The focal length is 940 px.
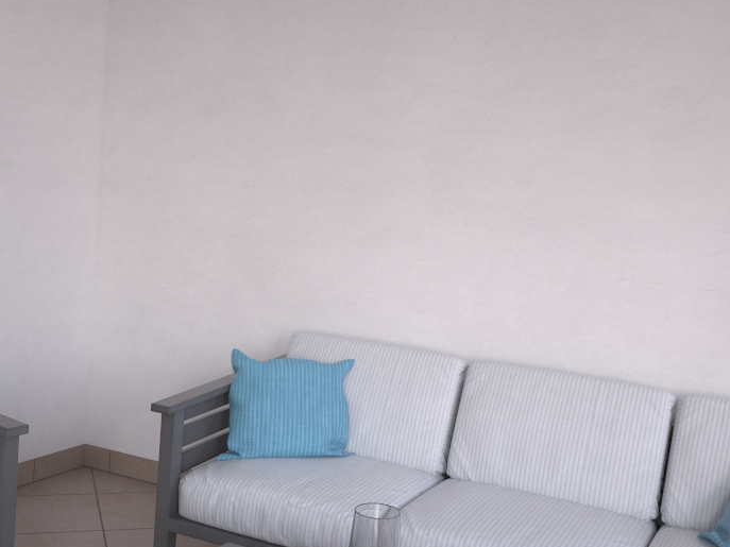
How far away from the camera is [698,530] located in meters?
2.66

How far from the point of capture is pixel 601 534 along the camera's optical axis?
2.54 m

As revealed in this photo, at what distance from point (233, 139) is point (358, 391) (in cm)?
115

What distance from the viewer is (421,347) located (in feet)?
11.0

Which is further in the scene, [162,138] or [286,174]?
[162,138]

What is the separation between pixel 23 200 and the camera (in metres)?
3.60

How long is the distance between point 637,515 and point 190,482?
4.37ft

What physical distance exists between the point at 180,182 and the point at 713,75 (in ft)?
6.65

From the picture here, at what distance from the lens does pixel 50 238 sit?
3.74m

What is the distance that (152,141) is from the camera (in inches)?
151

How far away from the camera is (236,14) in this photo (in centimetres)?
363

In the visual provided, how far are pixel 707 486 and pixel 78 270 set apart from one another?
2565mm

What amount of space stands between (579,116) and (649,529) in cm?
132

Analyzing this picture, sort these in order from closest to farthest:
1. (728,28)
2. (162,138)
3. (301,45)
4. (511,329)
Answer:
(728,28), (511,329), (301,45), (162,138)

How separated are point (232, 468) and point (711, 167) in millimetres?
1744

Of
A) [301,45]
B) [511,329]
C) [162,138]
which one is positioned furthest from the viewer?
[162,138]

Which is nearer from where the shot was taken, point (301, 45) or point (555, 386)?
point (555, 386)

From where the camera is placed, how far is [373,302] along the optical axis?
135 inches

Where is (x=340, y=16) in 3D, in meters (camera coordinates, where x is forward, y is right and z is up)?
(3.44, -0.09, 0.93)

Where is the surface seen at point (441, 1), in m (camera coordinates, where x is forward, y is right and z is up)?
(3.27, 0.26, 0.94)

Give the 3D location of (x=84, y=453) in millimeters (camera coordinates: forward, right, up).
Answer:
(4059, -1209, -774)

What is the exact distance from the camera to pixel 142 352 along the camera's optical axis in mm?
3900

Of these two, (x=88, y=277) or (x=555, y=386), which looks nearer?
(x=555, y=386)
